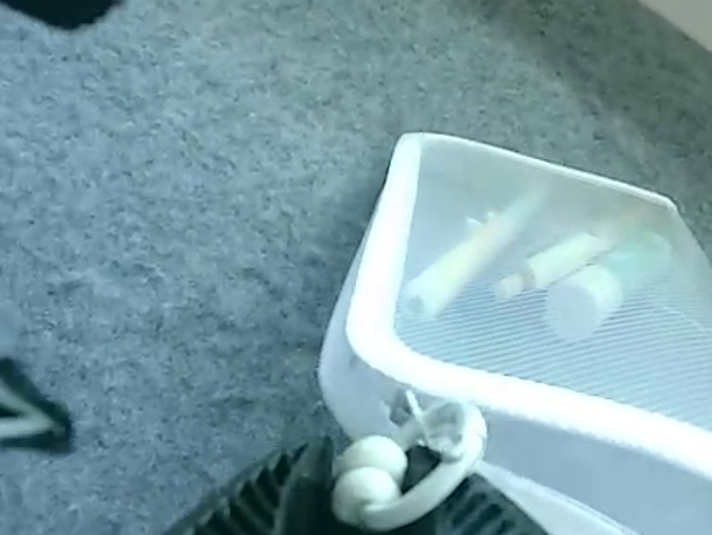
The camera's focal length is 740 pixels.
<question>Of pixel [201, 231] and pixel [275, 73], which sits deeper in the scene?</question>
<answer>pixel [275, 73]</answer>
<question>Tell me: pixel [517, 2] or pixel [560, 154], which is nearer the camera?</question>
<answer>pixel [560, 154]</answer>
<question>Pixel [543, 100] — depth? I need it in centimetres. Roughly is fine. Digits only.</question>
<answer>37</answer>
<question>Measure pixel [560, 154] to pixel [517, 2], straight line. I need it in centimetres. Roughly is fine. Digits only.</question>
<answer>11</answer>
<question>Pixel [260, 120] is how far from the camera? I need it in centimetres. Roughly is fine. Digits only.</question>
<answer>32</answer>
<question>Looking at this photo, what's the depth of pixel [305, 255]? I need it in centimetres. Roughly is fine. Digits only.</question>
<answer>28</answer>
